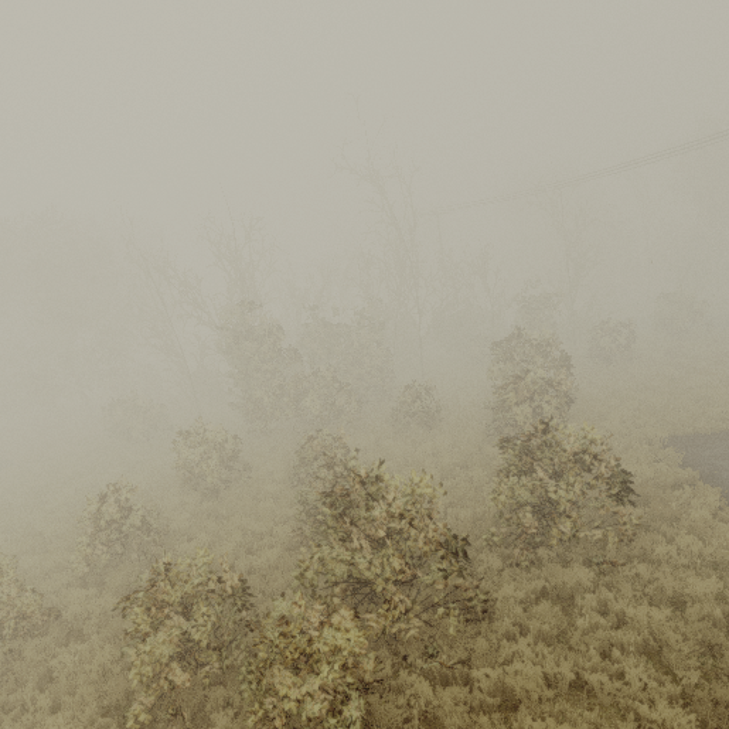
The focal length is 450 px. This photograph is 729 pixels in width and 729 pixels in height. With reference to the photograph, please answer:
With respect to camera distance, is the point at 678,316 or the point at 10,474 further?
the point at 678,316

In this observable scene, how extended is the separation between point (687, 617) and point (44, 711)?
10.4 meters

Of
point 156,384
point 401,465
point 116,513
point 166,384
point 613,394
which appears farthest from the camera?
point 166,384

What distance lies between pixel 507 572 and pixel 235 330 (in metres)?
16.1

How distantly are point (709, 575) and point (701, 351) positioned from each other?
20005mm

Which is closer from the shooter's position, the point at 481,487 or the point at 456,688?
the point at 456,688

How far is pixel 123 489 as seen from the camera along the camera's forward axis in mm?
11544

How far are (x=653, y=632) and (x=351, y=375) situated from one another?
17600 mm

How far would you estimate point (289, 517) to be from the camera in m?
12.7

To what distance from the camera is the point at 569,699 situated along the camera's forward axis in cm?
641

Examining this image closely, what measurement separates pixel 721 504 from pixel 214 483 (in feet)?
43.9

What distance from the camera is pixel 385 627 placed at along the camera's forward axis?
6.41 metres

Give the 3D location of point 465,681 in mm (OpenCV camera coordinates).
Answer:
(1528, 4906, 6845)

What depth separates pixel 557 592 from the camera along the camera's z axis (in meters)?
8.43

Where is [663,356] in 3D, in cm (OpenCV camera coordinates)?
(1642, -35, 2612)

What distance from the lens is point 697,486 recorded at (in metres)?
11.4

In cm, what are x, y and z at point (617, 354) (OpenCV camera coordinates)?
(1489, -47, 2779)

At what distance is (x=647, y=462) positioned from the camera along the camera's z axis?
1262 centimetres

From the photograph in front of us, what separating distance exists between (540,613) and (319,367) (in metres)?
13.9

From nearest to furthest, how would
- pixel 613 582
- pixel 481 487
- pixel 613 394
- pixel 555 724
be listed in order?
pixel 555 724 < pixel 613 582 < pixel 481 487 < pixel 613 394

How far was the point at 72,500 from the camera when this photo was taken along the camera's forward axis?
1565cm

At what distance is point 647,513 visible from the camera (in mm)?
10435

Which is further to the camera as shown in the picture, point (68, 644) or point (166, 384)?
point (166, 384)
